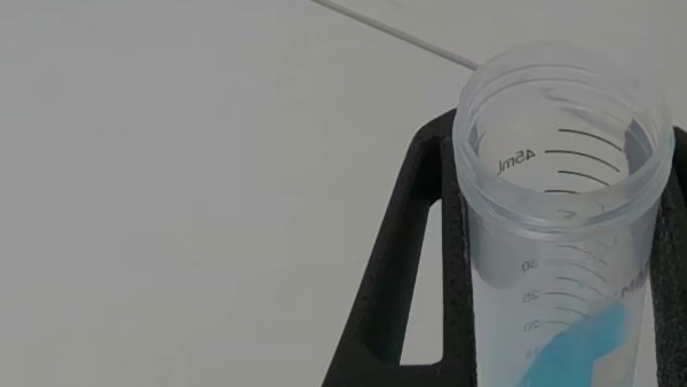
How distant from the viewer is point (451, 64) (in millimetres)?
442

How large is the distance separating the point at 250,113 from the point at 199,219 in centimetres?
6.5

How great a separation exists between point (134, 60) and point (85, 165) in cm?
6.4

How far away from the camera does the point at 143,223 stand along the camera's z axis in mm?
400

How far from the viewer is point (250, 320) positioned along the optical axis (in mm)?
385

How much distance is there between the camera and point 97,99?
42.0 centimetres

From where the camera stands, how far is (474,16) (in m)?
0.454

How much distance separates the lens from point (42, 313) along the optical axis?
0.383 m

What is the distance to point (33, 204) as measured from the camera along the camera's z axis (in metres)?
0.401

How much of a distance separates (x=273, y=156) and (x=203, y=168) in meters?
0.036

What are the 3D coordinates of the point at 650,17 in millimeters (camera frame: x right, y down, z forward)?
(207, -119, 466)

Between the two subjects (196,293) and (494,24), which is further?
(494,24)

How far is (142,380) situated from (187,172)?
0.348 feet

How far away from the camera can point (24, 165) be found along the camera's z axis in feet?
1.334

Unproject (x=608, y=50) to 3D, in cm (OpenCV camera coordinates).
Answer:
(17.2, -9.3, 45.5)

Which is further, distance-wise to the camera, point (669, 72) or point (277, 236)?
point (669, 72)

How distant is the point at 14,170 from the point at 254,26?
0.144 m

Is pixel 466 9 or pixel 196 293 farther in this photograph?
pixel 466 9

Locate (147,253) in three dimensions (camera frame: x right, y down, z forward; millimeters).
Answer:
(-94, 29, 394)

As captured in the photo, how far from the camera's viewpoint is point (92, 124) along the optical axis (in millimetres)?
416

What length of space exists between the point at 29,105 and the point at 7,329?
11.4 centimetres
